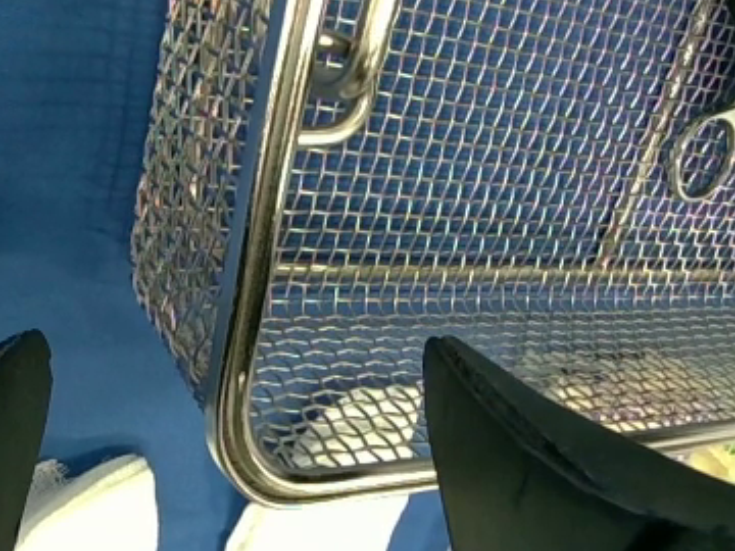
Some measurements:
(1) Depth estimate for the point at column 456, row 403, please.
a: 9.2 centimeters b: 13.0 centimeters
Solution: b: 13.0 centimeters
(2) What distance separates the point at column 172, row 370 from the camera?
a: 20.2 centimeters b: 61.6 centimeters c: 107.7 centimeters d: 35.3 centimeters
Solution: a: 20.2 centimeters
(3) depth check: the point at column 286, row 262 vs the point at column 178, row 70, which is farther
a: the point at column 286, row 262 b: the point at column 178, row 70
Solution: a: the point at column 286, row 262
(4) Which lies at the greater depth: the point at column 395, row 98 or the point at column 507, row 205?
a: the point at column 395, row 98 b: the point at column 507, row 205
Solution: b: the point at column 507, row 205
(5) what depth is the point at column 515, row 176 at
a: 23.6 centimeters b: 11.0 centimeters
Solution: a: 23.6 centimeters
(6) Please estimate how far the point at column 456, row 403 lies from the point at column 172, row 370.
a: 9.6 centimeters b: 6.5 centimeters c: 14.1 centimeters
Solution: a: 9.6 centimeters
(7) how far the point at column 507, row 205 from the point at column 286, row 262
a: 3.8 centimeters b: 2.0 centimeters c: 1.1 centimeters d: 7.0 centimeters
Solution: d: 7.0 centimeters
